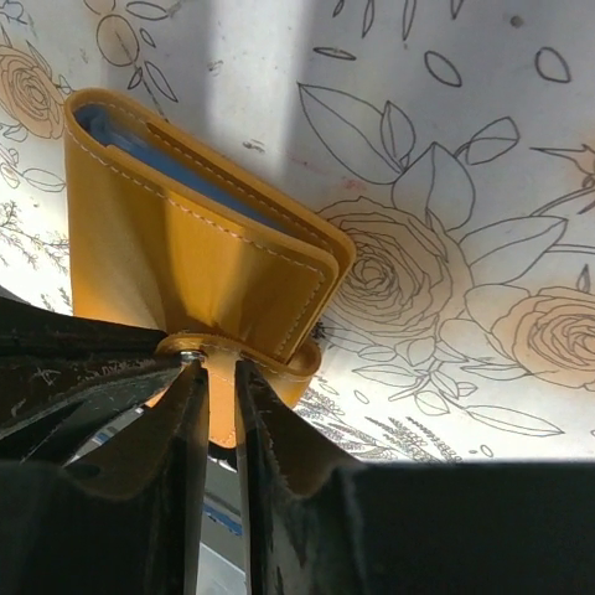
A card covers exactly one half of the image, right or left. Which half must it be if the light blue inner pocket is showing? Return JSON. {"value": "right"}
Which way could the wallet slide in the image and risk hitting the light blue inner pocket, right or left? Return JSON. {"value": "left"}
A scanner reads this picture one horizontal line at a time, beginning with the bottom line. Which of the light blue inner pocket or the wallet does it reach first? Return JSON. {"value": "the wallet"}
